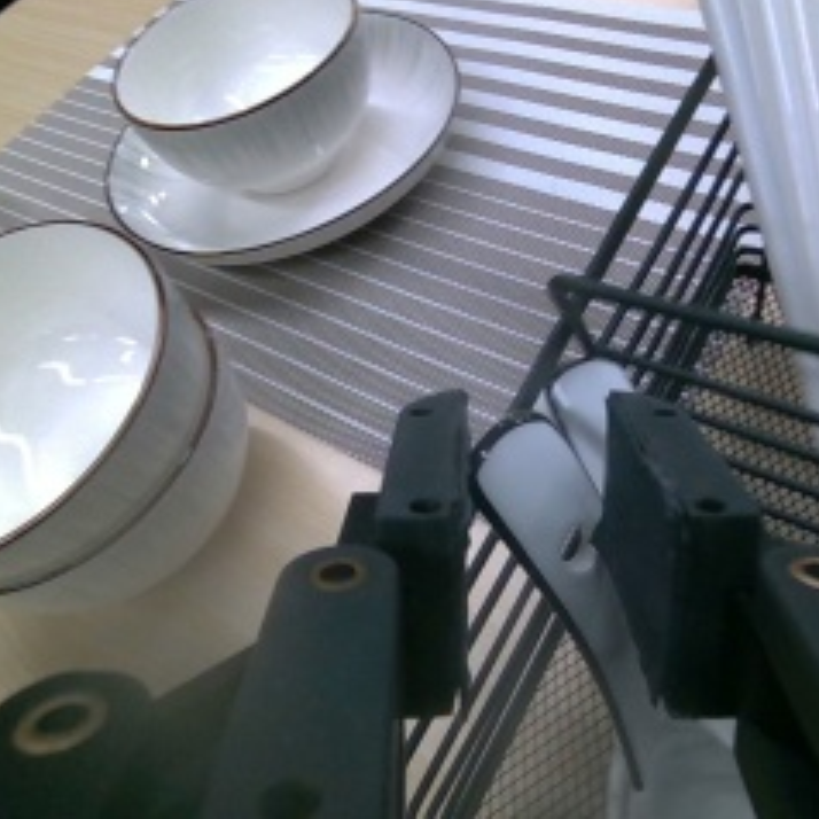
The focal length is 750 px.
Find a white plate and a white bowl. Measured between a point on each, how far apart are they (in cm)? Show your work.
White plate: pixel (225, 225), depth ~ 36.2 cm
White bowl: pixel (239, 87), depth ~ 36.2 cm
Difference in the image plane ~ 6.8 cm
Depth difference = 36.2 - 36.2 = 0.0 cm
Total distance = sqrt(difference in the image plane**2 + depth difference**2) = sqrt(6.8**2 + 0.0**2) = 6.8 cm
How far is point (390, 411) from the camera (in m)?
0.294
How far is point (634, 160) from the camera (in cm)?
34.3
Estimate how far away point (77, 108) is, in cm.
47.5
